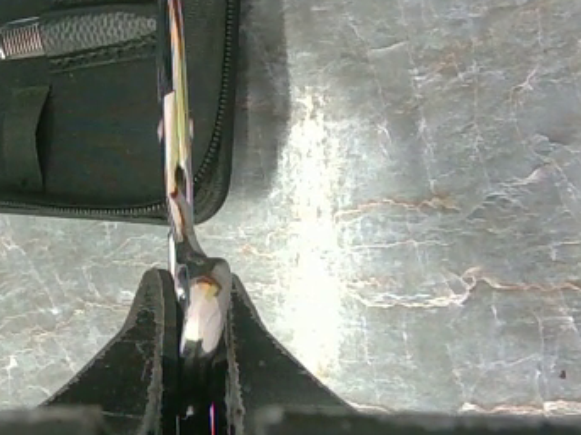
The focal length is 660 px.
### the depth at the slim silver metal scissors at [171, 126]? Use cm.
14.9 centimeters

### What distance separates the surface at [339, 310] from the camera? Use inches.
9.1 inches

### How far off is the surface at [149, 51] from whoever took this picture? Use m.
0.229 meters

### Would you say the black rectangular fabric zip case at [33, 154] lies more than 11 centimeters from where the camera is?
yes

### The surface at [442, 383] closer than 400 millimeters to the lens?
yes

